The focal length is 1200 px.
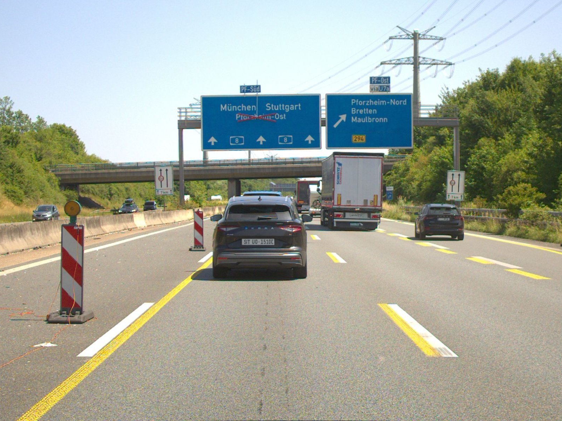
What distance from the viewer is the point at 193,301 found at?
17.8 metres

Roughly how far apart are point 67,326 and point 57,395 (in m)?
5.03

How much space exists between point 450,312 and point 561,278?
8.15 meters

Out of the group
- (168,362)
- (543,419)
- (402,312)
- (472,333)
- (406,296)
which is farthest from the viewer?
(406,296)

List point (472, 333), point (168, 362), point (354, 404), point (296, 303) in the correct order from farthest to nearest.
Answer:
point (296, 303), point (472, 333), point (168, 362), point (354, 404)

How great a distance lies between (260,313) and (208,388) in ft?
21.0

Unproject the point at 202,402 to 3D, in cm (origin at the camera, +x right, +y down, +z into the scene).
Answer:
(-58, 142, 897)

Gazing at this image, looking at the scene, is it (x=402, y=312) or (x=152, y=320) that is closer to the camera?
(x=152, y=320)

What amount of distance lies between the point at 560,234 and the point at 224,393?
130 feet

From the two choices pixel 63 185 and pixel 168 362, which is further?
pixel 63 185

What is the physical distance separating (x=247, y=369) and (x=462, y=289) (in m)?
10.8

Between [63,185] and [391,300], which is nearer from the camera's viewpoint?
[63,185]

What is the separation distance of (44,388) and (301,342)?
387 centimetres

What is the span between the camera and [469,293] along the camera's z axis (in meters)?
20.0

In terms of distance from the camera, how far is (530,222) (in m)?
54.1

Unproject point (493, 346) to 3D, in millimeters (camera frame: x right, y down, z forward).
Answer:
(2191, 1396, 12406)

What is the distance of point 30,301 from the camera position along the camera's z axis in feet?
57.8

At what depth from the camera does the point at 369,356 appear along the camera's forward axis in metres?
11.7

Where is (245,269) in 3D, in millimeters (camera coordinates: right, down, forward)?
(-661, 1092, 22536)

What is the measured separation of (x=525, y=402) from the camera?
903cm

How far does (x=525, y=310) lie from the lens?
16.9m

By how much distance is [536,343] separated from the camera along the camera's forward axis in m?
12.9

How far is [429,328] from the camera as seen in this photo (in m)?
14.3
